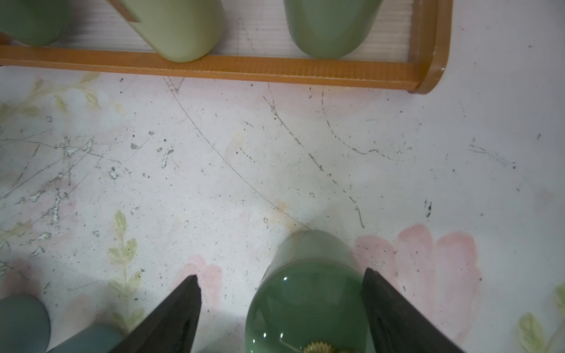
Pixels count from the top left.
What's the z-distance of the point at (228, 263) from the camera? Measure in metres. Close to 0.197 m.
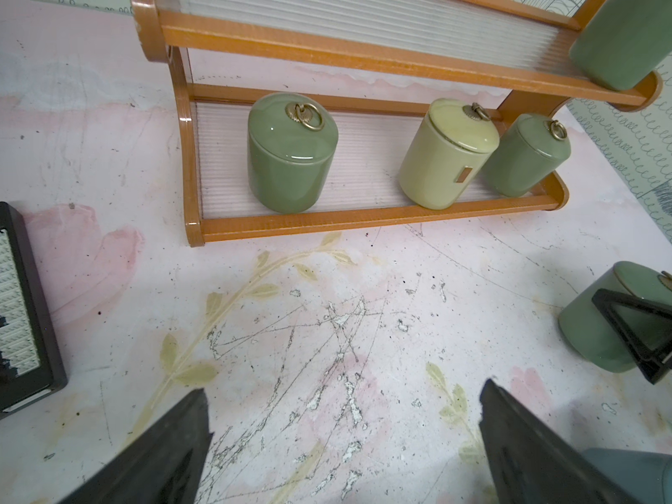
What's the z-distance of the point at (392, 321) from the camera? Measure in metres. Close to 0.284 m.
